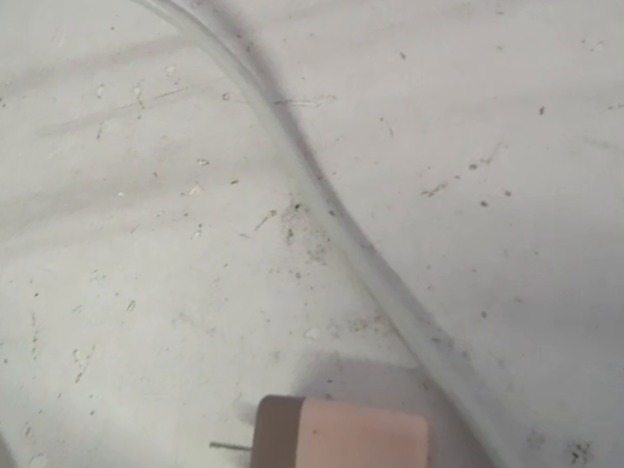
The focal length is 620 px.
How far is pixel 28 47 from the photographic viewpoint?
28.2 centimetres

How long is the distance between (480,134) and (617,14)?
0.183ft

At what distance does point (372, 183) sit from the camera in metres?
0.21

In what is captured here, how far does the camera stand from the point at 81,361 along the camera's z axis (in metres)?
0.22

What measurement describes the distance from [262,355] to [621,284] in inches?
4.14

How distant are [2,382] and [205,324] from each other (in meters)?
0.08

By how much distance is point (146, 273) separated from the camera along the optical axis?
224 millimetres

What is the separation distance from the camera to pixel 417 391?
0.615 feet

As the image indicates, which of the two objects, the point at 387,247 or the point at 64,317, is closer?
the point at 387,247

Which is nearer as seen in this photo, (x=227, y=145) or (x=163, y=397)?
(x=163, y=397)

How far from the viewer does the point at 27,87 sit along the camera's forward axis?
0.27 meters

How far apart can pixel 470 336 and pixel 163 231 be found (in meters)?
0.11

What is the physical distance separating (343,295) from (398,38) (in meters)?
0.09

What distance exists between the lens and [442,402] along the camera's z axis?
185 millimetres

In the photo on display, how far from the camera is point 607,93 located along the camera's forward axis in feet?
0.66

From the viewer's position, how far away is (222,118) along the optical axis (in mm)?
237

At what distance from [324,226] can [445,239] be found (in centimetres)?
3.8

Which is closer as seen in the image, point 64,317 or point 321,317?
point 321,317

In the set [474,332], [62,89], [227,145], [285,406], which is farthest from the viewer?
[62,89]

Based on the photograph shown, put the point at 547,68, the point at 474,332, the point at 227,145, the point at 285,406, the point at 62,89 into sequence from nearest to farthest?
the point at 285,406 → the point at 474,332 → the point at 547,68 → the point at 227,145 → the point at 62,89

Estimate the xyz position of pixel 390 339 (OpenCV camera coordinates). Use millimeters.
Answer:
(23, 30, 195)

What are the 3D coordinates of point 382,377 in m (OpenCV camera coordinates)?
(0.020, 0.040, 0.191)

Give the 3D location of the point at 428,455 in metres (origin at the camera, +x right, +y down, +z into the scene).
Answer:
(0.028, 0.050, 0.158)
